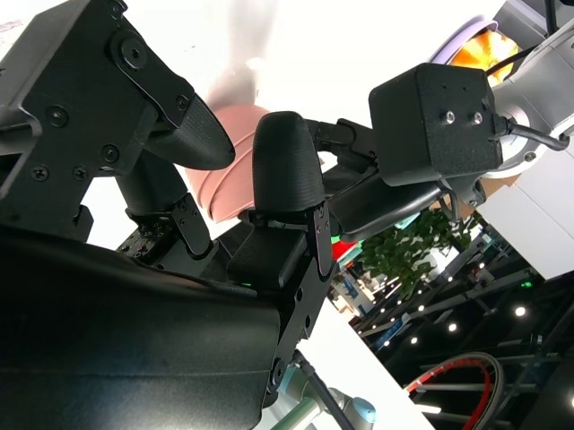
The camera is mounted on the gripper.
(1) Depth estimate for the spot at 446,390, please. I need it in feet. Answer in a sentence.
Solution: The z-distance from the camera to the spot at 446,390 is 14.1 feet.
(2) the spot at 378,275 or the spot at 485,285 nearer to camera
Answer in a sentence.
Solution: Looking at the spot at 378,275 and the spot at 485,285, what sits nearer the lens is the spot at 378,275.
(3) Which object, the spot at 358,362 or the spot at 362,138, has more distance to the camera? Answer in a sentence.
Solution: Of the spot at 358,362 and the spot at 362,138, the one sitting further away is the spot at 358,362.
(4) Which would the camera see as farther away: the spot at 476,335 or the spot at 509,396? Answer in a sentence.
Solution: Between the spot at 476,335 and the spot at 509,396, the greater distance from the camera belongs to the spot at 476,335.
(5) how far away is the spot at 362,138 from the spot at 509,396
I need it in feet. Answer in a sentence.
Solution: The spot at 509,396 and the spot at 362,138 sit about 13.4 feet from each other.
